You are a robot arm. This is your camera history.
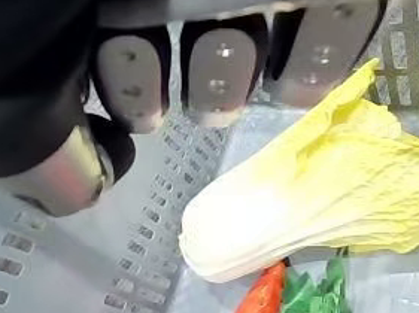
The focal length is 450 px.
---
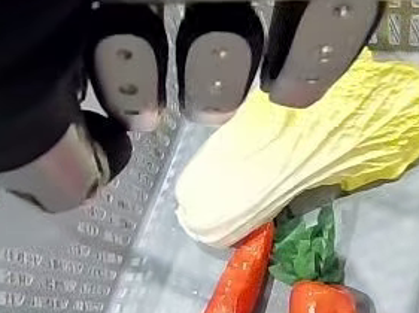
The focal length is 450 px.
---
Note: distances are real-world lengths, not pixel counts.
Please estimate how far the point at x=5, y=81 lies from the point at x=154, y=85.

0.039 m

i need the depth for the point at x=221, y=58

0.093 m

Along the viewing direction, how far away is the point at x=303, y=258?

0.312 m

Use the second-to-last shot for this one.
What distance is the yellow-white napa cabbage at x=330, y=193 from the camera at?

0.277 m

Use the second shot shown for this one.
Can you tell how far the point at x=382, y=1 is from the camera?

0.086 m

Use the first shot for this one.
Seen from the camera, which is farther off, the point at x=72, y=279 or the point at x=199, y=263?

the point at x=199, y=263

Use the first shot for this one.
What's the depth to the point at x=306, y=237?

0.288 m

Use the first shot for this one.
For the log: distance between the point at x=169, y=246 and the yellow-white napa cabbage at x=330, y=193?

0.133 m

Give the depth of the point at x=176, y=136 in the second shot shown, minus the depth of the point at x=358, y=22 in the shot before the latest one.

0.300 m

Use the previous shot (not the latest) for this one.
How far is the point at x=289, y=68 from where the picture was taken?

0.098 m

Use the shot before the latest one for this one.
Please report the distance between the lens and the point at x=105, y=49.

0.083 m

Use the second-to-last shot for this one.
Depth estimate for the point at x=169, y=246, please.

0.349 m

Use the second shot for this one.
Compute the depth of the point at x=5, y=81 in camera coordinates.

0.062 m

